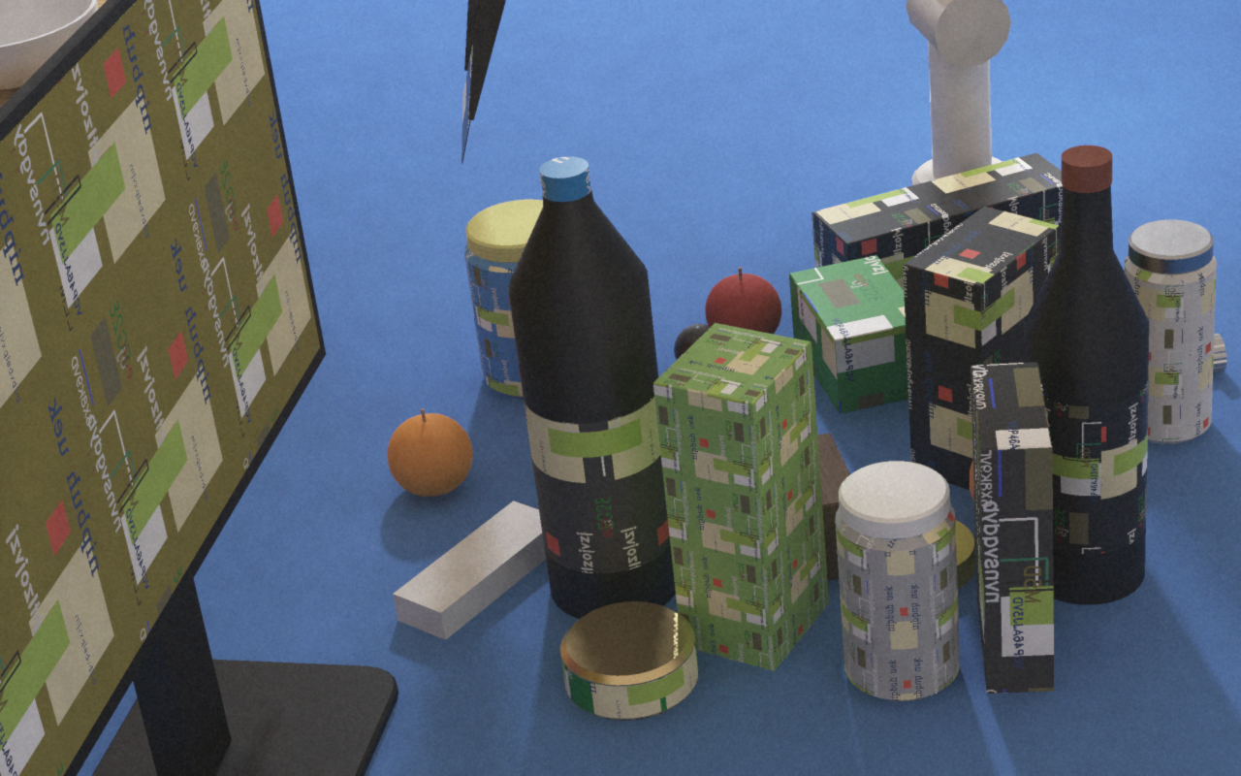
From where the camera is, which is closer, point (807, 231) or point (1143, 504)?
point (1143, 504)

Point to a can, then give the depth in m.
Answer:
(629, 661), 1.454 m

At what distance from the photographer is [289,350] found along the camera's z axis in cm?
152.5

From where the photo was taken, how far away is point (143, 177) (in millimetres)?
1300

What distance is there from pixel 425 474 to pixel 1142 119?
0.821 m

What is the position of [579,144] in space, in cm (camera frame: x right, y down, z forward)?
(-3.9, -22.9, 220.3)

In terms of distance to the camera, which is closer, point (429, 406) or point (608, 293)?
point (608, 293)

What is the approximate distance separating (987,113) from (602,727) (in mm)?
731

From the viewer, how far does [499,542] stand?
5.261 feet

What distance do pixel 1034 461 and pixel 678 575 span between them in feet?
0.829

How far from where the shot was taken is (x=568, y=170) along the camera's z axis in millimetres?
1425

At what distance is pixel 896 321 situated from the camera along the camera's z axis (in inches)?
67.96

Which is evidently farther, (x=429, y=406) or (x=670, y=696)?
(x=429, y=406)

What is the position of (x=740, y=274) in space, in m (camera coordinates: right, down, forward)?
(0.093, -0.088, 1.820)

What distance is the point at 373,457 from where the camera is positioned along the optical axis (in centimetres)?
175.8

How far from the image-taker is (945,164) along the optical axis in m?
1.967

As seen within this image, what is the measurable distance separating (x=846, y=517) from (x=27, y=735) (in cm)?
49.5

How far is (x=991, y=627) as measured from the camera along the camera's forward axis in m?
1.420
